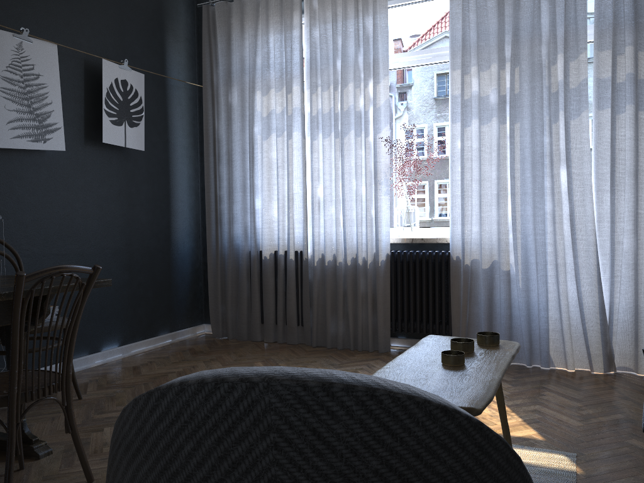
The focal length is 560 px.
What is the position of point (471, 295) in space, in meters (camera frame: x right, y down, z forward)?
(1.03, 0.31, 3.81)

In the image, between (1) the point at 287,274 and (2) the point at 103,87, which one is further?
(1) the point at 287,274

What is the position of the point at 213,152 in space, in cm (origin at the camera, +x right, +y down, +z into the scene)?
(-90, -82, 464)

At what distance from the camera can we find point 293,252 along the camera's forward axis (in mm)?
4353

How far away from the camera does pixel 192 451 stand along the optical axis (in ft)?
1.59

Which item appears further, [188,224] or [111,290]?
[188,224]

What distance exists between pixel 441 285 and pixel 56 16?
3.13 meters

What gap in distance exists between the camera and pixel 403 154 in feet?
13.0

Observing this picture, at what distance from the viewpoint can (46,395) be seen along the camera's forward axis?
1.89m

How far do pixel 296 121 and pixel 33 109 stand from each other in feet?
6.04

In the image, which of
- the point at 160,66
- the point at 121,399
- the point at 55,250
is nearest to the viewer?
the point at 121,399

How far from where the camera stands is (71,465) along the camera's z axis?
2.21 metres

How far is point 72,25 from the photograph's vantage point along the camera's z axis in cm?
368

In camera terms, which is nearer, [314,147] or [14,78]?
[14,78]

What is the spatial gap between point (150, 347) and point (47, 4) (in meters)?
2.47

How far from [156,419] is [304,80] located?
4451mm

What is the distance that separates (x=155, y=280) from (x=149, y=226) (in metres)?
0.42

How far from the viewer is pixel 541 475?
205cm

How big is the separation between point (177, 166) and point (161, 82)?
68cm

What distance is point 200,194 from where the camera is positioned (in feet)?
16.2

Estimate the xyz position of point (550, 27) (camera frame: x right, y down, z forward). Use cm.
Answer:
(143, -139, 348)

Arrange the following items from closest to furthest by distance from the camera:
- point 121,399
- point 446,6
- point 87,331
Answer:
point 121,399, point 87,331, point 446,6

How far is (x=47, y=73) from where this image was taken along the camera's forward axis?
11.2 ft
